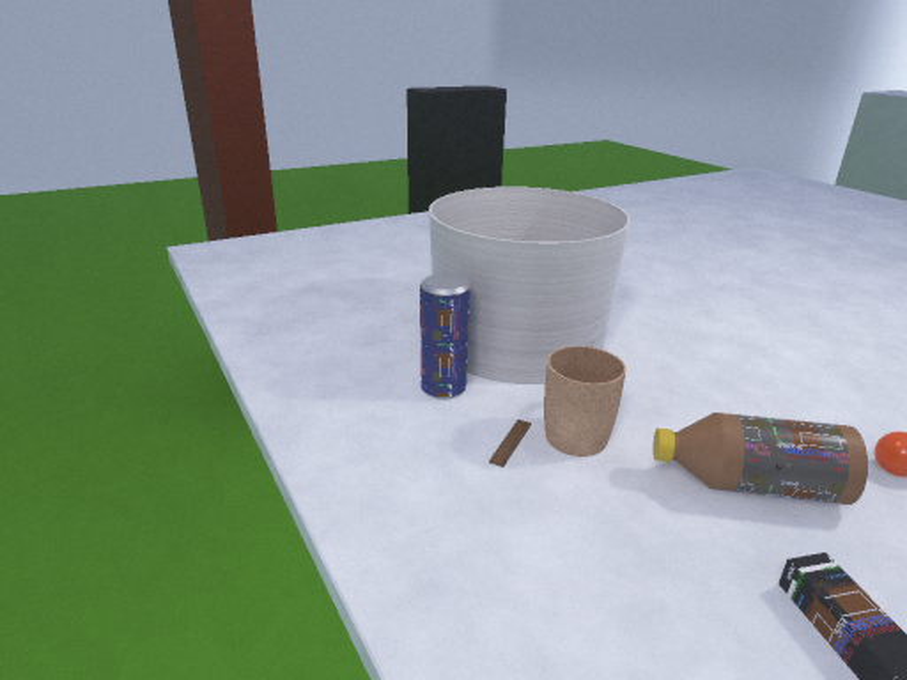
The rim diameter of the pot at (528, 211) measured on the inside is 233 mm.
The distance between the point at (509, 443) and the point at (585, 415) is 86 mm.
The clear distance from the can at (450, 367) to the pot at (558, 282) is 14 mm.
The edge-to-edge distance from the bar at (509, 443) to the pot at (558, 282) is 77 mm.
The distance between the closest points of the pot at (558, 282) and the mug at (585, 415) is 45 mm.
